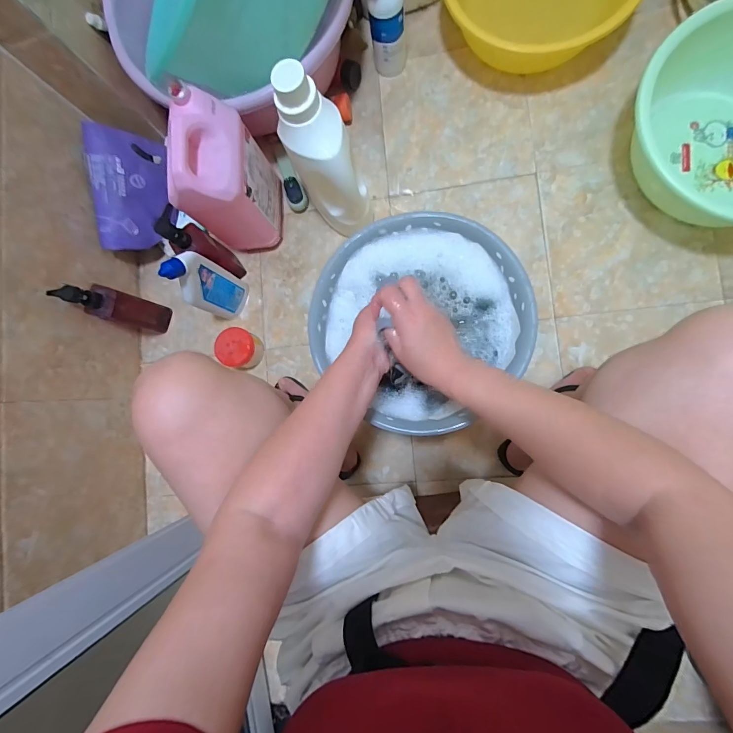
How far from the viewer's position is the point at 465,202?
69.1 centimetres

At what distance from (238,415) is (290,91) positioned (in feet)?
1.326

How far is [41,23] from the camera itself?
19.01 inches

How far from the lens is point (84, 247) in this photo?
1.949ft

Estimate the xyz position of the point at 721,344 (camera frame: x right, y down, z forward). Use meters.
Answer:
(0.259, -0.016, 0.266)

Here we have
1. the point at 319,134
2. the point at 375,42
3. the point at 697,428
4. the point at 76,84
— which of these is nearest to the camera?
the point at 697,428

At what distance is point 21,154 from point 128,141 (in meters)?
0.154

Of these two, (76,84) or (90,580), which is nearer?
(90,580)

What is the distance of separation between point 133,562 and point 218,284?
0.428 meters

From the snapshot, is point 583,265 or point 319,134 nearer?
point 319,134

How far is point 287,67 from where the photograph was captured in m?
0.440

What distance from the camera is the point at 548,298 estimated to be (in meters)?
0.666

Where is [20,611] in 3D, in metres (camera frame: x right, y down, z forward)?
(-0.298, 0.211, 0.315)

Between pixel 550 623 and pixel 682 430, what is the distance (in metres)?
0.187

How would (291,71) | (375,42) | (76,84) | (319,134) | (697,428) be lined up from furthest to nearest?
(375,42) > (76,84) > (319,134) > (291,71) > (697,428)

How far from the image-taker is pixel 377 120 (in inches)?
27.63

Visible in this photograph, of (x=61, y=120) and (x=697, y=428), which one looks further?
(x=61, y=120)

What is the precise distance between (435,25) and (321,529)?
87.1 cm

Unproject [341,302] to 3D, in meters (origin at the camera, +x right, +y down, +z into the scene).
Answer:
(-0.035, -0.091, 0.519)

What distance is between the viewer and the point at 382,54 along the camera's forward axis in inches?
25.50

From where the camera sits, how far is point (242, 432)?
33.6cm

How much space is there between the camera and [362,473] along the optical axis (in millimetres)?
668

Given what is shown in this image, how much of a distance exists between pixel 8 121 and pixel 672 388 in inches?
33.07
